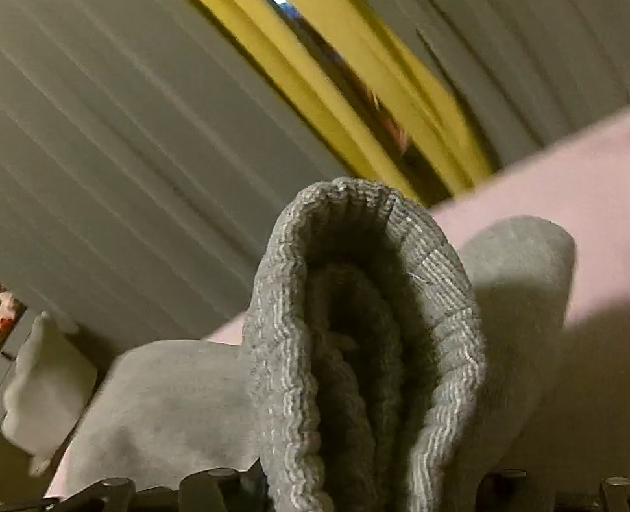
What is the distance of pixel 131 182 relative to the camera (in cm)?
127.6

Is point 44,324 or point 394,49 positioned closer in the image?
point 394,49

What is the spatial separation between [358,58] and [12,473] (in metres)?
1.687

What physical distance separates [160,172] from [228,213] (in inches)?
8.72

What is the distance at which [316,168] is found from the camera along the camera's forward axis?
47.50 inches

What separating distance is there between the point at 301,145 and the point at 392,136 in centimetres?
21.9

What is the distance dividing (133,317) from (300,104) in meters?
0.901

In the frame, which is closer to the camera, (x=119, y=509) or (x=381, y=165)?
(x=119, y=509)

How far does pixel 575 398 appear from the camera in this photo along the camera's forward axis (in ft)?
0.744

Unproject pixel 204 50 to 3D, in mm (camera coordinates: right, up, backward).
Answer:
(-269, 492, -1060)

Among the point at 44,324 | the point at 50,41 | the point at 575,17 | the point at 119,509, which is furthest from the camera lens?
the point at 44,324

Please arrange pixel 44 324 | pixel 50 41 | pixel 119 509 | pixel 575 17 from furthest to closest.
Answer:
pixel 44 324 → pixel 50 41 → pixel 575 17 → pixel 119 509

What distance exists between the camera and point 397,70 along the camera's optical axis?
1.042 metres

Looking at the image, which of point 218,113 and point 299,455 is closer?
point 299,455

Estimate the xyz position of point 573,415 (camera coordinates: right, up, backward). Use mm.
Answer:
(135, -81, -219)

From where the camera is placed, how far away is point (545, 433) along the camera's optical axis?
0.723 feet

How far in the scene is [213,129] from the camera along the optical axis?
3.872ft

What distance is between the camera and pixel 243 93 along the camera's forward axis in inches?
44.12

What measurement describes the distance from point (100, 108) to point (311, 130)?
0.562m

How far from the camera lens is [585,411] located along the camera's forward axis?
21.6 centimetres

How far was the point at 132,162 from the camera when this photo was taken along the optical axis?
124.3 cm

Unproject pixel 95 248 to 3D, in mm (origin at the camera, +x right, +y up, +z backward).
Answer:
(-682, 42, -1404)

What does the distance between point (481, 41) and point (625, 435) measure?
0.995 m
